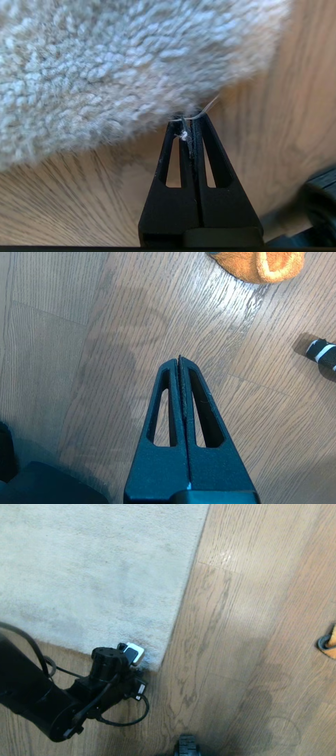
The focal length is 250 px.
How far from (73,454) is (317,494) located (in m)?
0.518

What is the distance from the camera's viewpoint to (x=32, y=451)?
50.2cm

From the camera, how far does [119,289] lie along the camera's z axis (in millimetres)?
391

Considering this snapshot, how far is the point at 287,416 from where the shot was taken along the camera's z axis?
1.545 ft

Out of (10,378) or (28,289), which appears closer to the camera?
(28,289)

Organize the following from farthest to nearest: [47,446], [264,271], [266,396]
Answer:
[47,446], [266,396], [264,271]

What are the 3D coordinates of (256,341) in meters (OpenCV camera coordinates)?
(0.145, -0.059, 0.420)

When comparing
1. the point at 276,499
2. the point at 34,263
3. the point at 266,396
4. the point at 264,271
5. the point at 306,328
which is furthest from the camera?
the point at 276,499

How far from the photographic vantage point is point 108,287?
390mm

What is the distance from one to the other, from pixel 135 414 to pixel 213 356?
17.7 cm

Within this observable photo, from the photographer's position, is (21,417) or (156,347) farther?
(21,417)

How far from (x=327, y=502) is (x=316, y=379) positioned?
29.6 centimetres

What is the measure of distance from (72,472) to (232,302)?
451 millimetres

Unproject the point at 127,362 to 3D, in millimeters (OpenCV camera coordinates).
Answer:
(-70, -27, 432)

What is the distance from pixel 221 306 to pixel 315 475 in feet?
1.306

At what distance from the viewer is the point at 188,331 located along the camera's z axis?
414 millimetres

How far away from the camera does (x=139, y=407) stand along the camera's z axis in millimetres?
464

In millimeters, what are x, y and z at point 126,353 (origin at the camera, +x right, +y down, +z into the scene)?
(-72, -41, 427)

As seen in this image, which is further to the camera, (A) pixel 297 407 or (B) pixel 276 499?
(B) pixel 276 499

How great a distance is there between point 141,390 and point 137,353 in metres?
0.068

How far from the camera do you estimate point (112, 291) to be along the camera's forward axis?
15.45 inches

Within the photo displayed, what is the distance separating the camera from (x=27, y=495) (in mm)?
396

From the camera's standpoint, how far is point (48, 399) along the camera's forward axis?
18.09 inches
